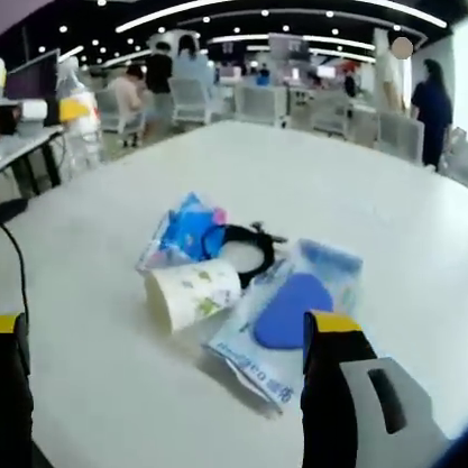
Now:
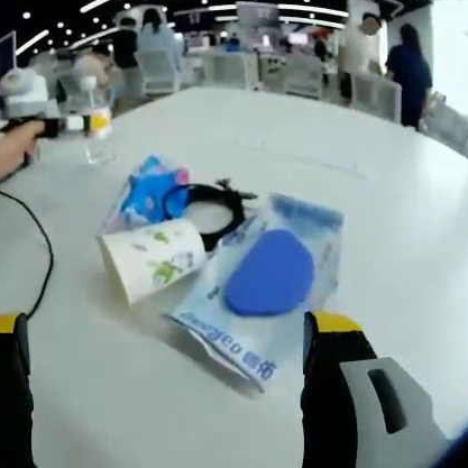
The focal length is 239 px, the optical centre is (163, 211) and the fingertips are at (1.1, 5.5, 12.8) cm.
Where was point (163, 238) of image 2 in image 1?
[207, 277]
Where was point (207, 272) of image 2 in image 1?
[239, 308]
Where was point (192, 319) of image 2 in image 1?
[226, 349]
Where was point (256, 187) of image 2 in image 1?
[285, 231]
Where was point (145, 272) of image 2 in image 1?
[189, 306]
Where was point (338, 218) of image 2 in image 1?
[357, 264]
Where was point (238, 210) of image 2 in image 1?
[269, 252]
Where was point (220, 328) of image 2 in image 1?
[249, 358]
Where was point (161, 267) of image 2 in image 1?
[203, 302]
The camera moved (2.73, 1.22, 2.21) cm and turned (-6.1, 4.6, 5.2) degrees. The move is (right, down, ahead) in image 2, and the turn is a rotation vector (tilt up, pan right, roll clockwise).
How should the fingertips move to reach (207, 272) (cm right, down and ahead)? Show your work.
Match in image 1: (239, 308)
Lens distortion: too large to triangulate
Estimated depth ≈ 21.8 cm
Right of the camera ≈ 4.1 cm
Down from the camera ≈ 5.7 cm
From the fingertips = (right, down, depth) - fingertips = (4.1, 5.7, 21.8) - (1.1, 5.5, 12.8) = (3.0, 0.2, 9.0) cm
Would the fingertips close on that exact spot? no
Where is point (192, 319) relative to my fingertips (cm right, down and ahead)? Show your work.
Match in image 1: (226, 349)
Lens distortion: too large to triangulate
Estimated depth ≈ 17.5 cm
Right of the camera ≈ 2.3 cm
Down from the camera ≈ 8.5 cm
From the fingertips = (right, down, depth) - fingertips = (2.3, 8.5, 17.5) - (1.1, 5.5, 12.8) = (1.2, 3.0, 4.7) cm
Would the fingertips close on that exact spot? no
